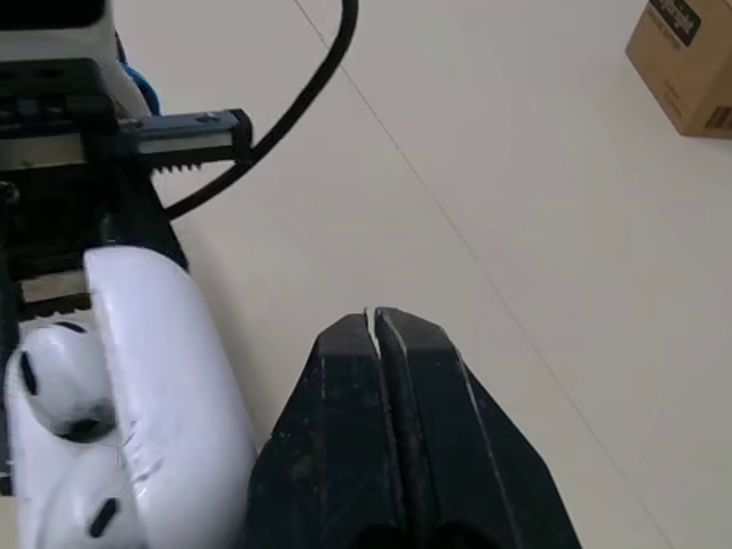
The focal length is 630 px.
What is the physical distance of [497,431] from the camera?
6.8 cm

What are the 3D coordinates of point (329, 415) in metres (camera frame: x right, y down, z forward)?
(-0.004, 0.015, 0.067)

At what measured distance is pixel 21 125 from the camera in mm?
130

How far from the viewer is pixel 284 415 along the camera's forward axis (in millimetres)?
70

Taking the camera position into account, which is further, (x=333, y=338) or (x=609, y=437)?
(x=609, y=437)

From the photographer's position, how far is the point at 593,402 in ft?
1.030

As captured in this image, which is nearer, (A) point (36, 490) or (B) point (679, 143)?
(A) point (36, 490)

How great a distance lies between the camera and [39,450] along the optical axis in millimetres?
72

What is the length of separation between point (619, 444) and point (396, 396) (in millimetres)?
261

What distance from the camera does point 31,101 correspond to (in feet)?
0.442

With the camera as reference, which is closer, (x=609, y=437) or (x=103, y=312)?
(x=103, y=312)

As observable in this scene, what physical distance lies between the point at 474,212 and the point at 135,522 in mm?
352

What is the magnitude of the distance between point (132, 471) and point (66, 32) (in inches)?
4.70

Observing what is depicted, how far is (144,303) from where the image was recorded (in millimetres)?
82

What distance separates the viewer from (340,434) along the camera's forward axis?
65 mm

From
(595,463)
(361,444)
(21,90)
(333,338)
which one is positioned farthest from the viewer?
(595,463)

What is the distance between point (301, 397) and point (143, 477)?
0.019 m

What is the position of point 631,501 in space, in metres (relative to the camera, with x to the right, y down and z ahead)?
(0.115, 0.099, 0.281)

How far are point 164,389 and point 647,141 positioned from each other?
483 millimetres

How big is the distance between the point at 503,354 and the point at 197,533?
27.5 cm

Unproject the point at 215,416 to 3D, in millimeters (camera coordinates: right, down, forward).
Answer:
(-18, 17, 73)

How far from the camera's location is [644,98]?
0.522 metres

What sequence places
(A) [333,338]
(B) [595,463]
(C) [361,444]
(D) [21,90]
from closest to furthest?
(C) [361,444]
(A) [333,338]
(D) [21,90]
(B) [595,463]
